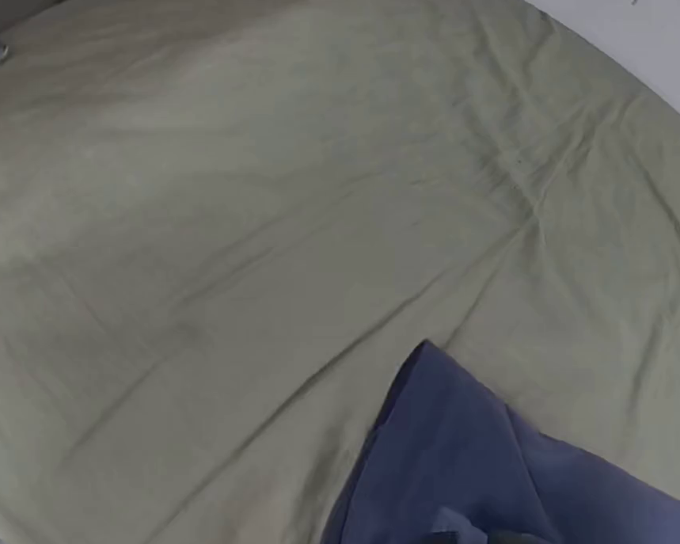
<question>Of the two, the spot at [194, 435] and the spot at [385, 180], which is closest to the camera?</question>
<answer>The spot at [194, 435].</answer>
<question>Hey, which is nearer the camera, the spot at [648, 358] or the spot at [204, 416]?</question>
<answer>The spot at [204, 416].</answer>
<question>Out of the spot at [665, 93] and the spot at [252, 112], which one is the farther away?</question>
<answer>The spot at [665, 93].</answer>
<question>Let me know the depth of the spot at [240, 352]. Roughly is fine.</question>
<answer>Around 0.22 m.</answer>
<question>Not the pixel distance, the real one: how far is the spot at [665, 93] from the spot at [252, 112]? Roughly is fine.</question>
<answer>Around 0.99 m.</answer>
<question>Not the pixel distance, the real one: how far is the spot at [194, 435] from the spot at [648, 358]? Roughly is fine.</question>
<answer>Around 0.32 m.</answer>
